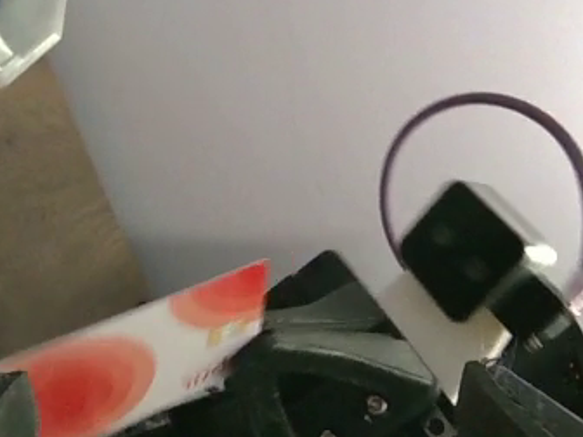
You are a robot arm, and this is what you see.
Input: Checking alignment with the large red circle seen at (91,382): does the arm go left or right? Tell me briefly.
Output: My answer: left.
Input: Along the approach vector, what's the offset from the TCP to the card seen at (157,356)? Tell me briefly.
Output: Estimated 6.6 cm.
Input: Please say whether the card seen at (157,356) lies to the right of the robot's hand.
Output: No.
Input: how far till the fingertips are even with the large red circle seen at (91,382)
Tell me briefly.
Output: The large red circle seen at (91,382) is 5.9 cm ahead.
